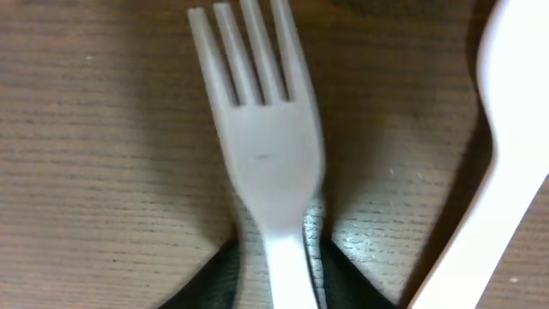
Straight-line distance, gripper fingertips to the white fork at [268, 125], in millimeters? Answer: around 47 mm
